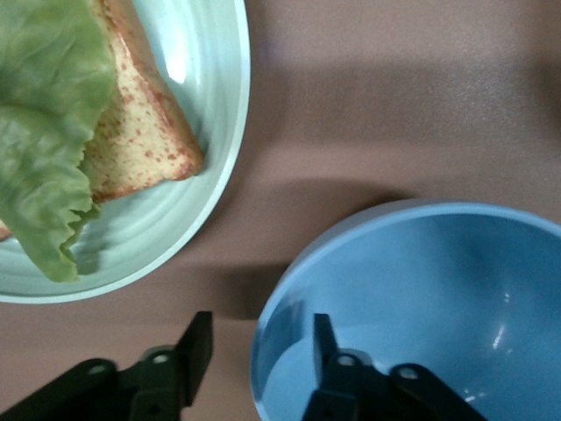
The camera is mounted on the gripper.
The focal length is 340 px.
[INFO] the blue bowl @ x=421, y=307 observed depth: 6.8 in
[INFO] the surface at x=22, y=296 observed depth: 5.9 in
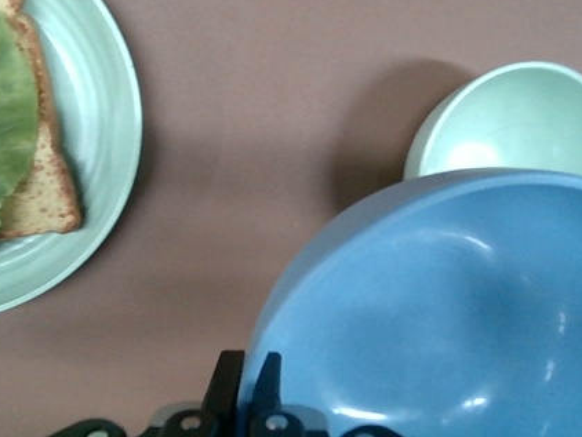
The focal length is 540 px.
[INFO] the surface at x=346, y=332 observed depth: 7.3 in
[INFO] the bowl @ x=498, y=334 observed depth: 7.4 in
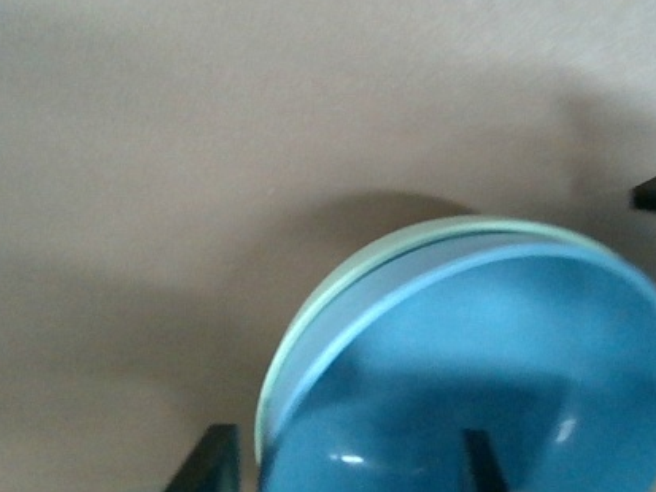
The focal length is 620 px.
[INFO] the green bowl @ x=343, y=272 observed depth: 6.6 in
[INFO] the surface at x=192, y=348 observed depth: 9.0 in
